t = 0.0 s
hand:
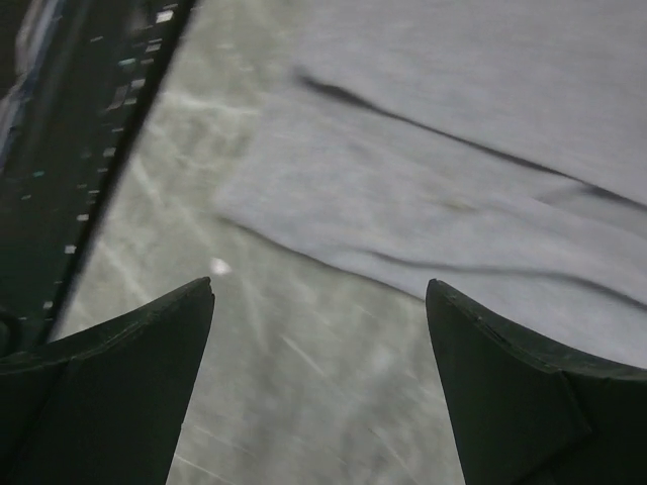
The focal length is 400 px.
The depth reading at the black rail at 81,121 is 22.4 cm.
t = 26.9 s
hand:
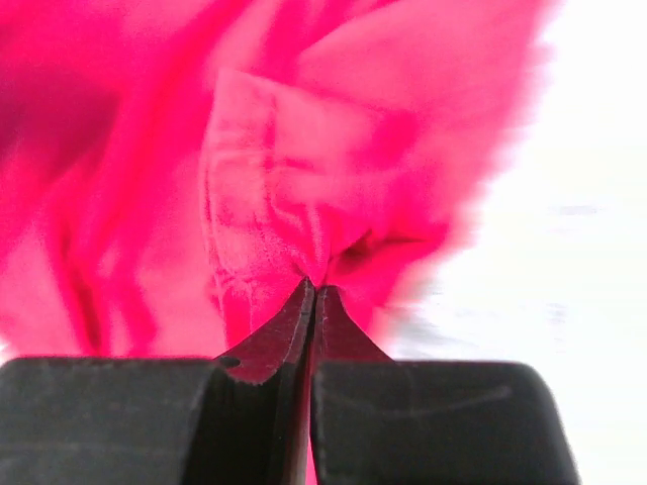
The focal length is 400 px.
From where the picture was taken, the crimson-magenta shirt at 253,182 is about 18.6 cm away.
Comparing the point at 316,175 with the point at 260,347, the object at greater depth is the point at 316,175.
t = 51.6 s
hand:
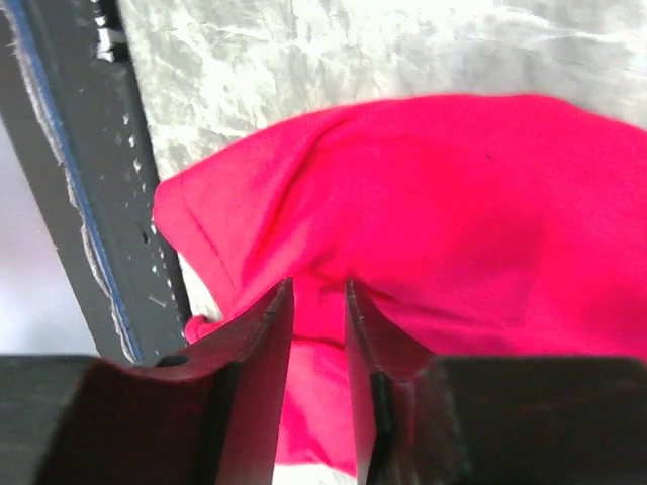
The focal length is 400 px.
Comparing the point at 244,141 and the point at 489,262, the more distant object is the point at 244,141.
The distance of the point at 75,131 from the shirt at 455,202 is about 21.8 cm.
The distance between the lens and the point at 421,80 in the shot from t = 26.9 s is 17.9 cm.
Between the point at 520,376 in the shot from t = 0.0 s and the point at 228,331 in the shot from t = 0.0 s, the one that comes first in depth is the point at 520,376 in the shot from t = 0.0 s.
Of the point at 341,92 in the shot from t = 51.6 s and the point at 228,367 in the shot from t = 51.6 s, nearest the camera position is the point at 228,367 in the shot from t = 51.6 s.
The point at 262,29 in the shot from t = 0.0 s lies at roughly 20.9 cm from the camera.
